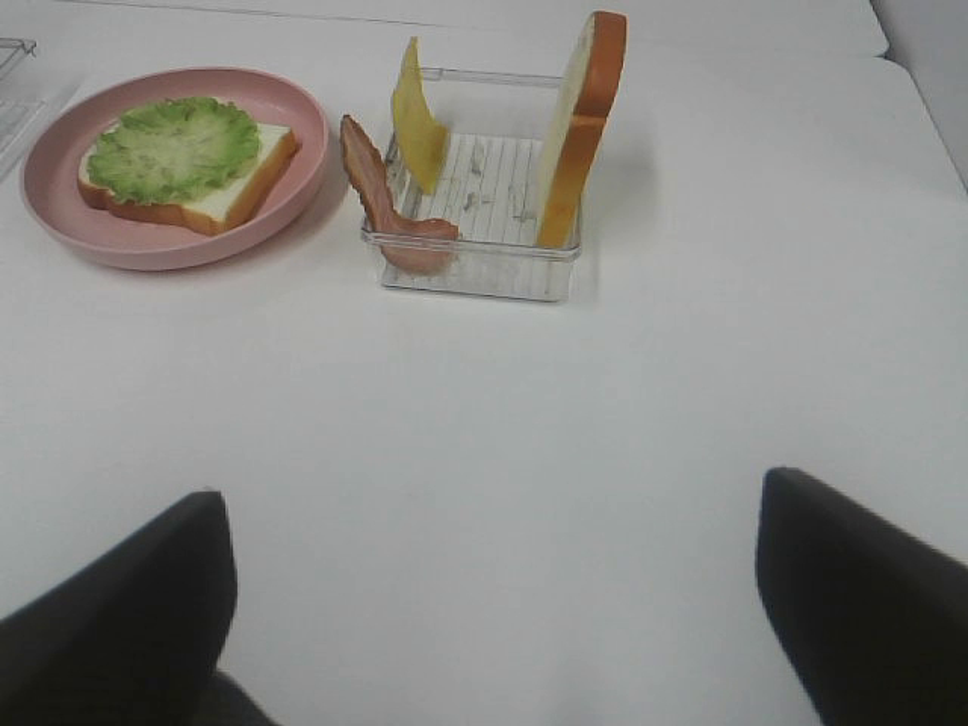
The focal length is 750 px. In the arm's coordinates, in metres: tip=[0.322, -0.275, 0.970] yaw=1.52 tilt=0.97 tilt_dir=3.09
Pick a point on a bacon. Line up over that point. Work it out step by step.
Bacon: at (365, 167)
Where the gripper would land: below the image
Offset right in the image: about -0.061 m
Offset up in the image: about 0.296 m
Image right, in the arm's axes = (cos(yaw), sin(yaw)) = (cos(1.52), sin(1.52)) = (0.051, 0.999)
Image up, in the arm's axes = (-sin(yaw), cos(yaw)) = (-0.999, 0.051)
Move = offset right * image right + offset up * image up = -0.061 * (0.051, 0.999) + 0.296 * (-0.999, 0.051) = (-0.299, -0.046) m
New position = tip + move = (0.322, -0.275) + (-0.299, -0.046) = (0.023, -0.321) m
Length of the move = sqrt((-0.299)^2 + (-0.046)^2) = 0.303 m
Lined up before moving (within 0.02 m)? 0.303 >= 0.02, so no
